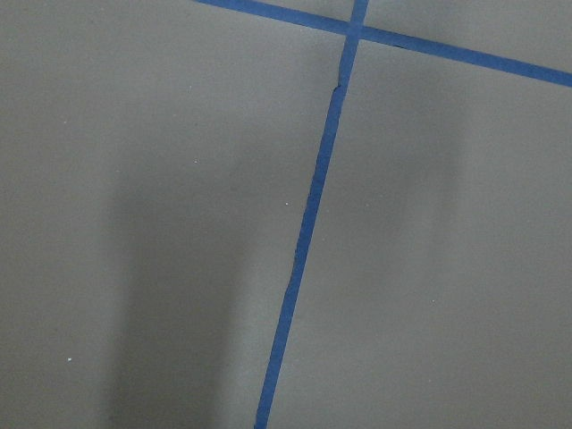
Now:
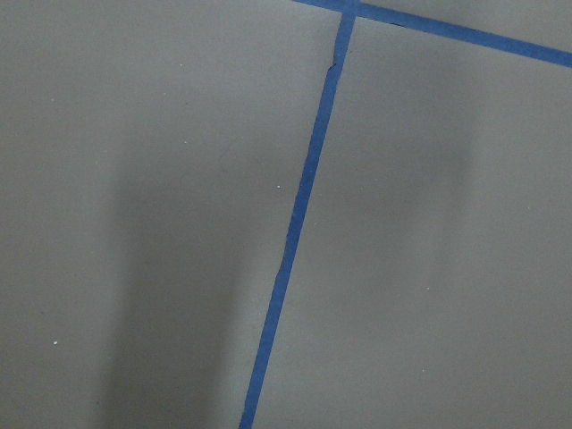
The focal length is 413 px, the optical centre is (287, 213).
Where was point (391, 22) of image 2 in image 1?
[393, 44]
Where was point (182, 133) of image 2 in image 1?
[192, 153]
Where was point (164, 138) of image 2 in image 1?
[174, 159]
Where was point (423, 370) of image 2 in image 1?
[429, 379]
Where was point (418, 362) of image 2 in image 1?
[425, 371]
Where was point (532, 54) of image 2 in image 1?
[528, 74]
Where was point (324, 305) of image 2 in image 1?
[333, 318]
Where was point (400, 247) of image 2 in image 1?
[405, 260]
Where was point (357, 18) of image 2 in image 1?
[360, 40]
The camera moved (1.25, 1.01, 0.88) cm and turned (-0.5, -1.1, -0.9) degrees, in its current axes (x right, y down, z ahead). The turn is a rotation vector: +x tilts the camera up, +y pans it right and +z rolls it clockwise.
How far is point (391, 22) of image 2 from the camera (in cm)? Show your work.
Same point in image 1: (393, 44)
Lens distortion: small
Without the rotation = (393, 44) rotated by (0.5, 1.1, 0.9) degrees = (405, 41)
Disparity in y = 41 - 22 = 19 px
Pixels from centre = 41 - 213 = -172 px
Depth = (focal length * move down - pixels from centre * move ahead) / disparity = (413 * 1.01 - (-172) * 0.88) / 19 = (417.13 - (-151.36)) / 19 = 568.49 / 19 = 29.9 cm
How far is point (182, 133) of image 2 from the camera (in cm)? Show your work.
Same point in image 1: (192, 153)
Lens distortion: small
Without the rotation = (192, 153) rotated by (0.5, 1.1, 0.9) degrees = (201, 148)
Disparity in x = 201 - 182 = 19 px
Pixels from centre = 201 - 287 = -86 px
Depth = (focal length * move right - pixels from centre * move ahead) / disparity = (413 * 1.25 - (-86) * 0.88) / 19 = (516.25 - (-75.68)) / 19 = 591.93 / 19 = 31.2 cm
